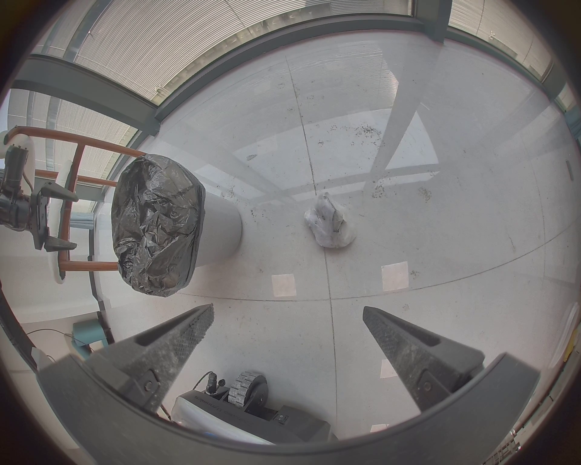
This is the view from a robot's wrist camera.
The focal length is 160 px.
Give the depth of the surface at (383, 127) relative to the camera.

30.3 cm

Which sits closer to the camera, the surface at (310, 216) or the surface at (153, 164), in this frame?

The surface at (153, 164)

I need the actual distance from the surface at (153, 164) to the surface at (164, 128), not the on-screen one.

80.1 cm

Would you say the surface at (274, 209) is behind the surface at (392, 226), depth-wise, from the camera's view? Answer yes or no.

Yes

